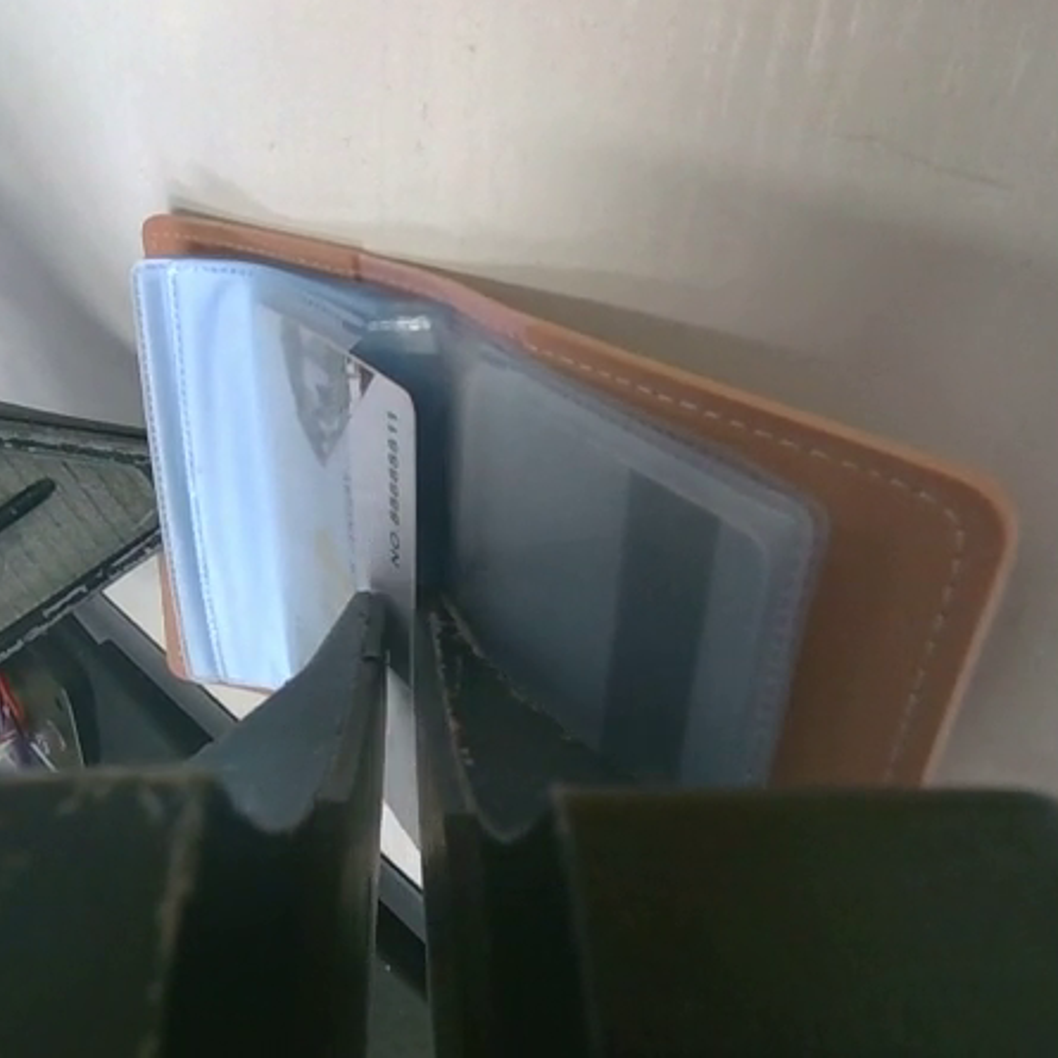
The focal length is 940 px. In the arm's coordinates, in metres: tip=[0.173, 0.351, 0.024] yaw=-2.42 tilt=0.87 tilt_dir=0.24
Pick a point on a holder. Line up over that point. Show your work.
Holder: pixel (883, 550)
Where the gripper would land: (473, 547)
Error right in the image ≈ 0.065 m
Error up in the image ≈ 0.032 m
Image right, in the arm's axes = (cos(yaw), sin(yaw)) = (cos(-2.42), sin(-2.42)) = (-0.751, -0.661)
Image up, in the arm's axes = (-sin(yaw), cos(yaw)) = (0.661, -0.751)
Move = error right × image right + error up × image up = 0.065 × (-0.751, -0.661) + 0.032 × (0.661, -0.751) = (-0.028, -0.067) m
Goal = tip + move = (0.173, 0.351) + (-0.028, -0.067) = (0.145, 0.284) m
Distance to move = √((-0.028)² + (-0.067)²) = 0.073 m
Lined up before moving (within 0.02 m)? 0.073 ≥ 0.02, so no
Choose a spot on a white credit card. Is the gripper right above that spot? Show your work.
White credit card: pixel (393, 471)
Where the gripper would land: (473, 547)
Error right in the image ≈ -0.003 m
Error up in the image ≈ 0.019 m
Image right, in the arm's axes = (cos(yaw), sin(yaw)) = (cos(-2.42), sin(-2.42)) = (-0.751, -0.661)
Image up, in the arm's axes = (-sin(yaw), cos(yaw)) = (0.661, -0.751)
Move = error right × image right + error up × image up = -0.003 × (-0.751, -0.661) + 0.019 × (0.661, -0.751) = (0.015, -0.012) m
Goal = tip + move = (0.173, 0.351) + (0.015, -0.012) = (0.188, 0.339) m
Distance to move = √(0.015² + (-0.012)²) = 0.019 m
Lined up (within 0.02 m)? 0.019 < 0.02, so yes
